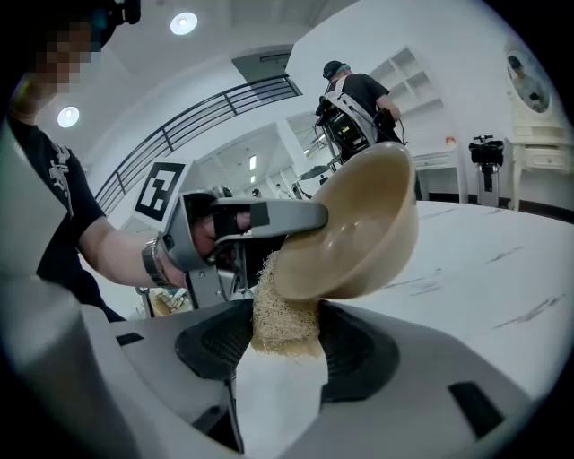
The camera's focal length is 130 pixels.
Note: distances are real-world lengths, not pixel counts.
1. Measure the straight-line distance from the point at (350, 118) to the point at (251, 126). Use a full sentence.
The distance of the point at (350, 118) from the point at (251, 126) is about 2385 millimeters.
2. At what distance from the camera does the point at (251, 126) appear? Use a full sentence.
The depth at the point at (251, 126) is 2178 millimeters.
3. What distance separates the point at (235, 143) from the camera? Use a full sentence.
The distance between the camera and the point at (235, 143) comes out to 2376 millimeters.
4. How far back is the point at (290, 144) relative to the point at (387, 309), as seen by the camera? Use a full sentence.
Along the optical axis, the point at (290, 144) is offset behind the point at (387, 309) by 2278 millimeters.
